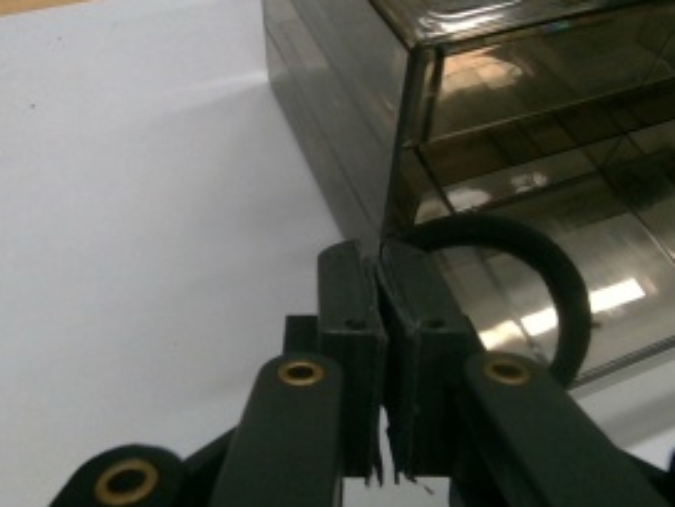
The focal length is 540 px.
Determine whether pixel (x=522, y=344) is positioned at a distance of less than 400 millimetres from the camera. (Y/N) Y
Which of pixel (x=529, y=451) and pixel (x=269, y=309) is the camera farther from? pixel (x=269, y=309)
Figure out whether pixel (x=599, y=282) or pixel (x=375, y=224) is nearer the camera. pixel (x=375, y=224)
